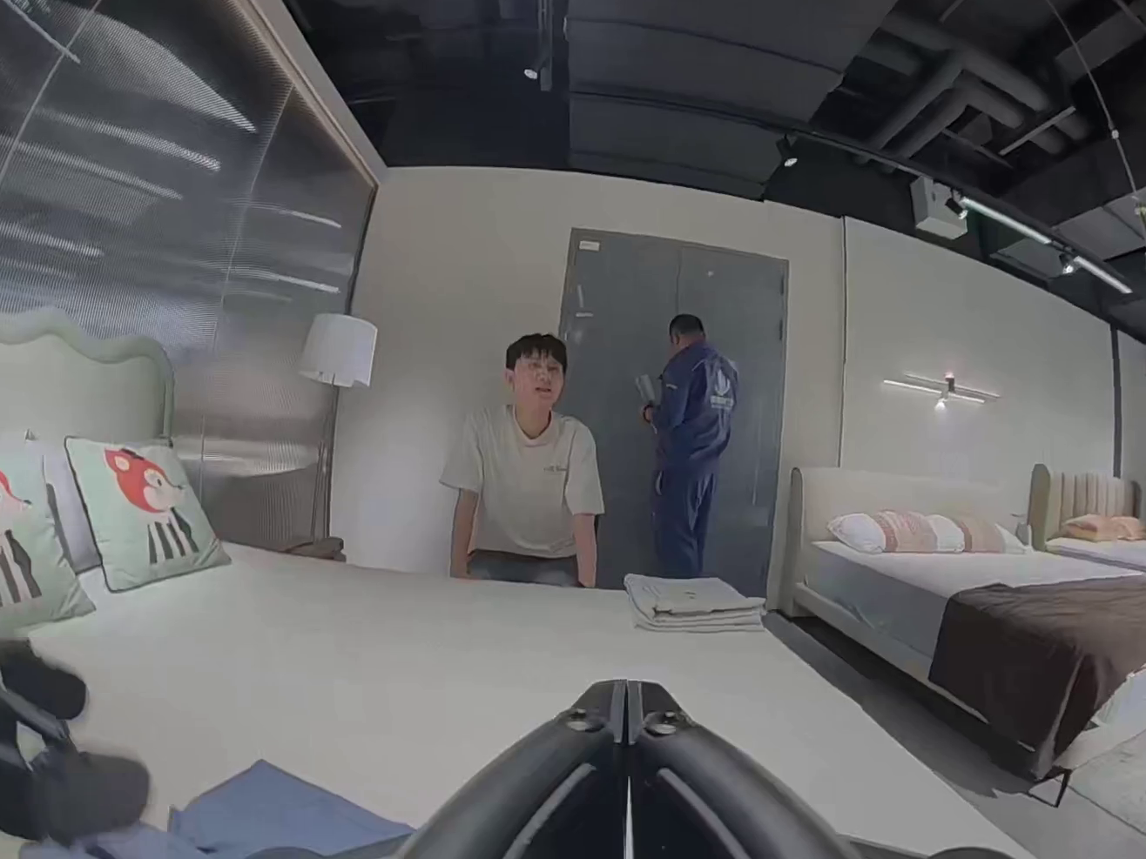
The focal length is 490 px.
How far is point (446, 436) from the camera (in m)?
2.733
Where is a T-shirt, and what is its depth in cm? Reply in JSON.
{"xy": [528, 481], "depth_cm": 149.9}
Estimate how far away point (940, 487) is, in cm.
300.6
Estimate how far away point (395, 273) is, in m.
2.690
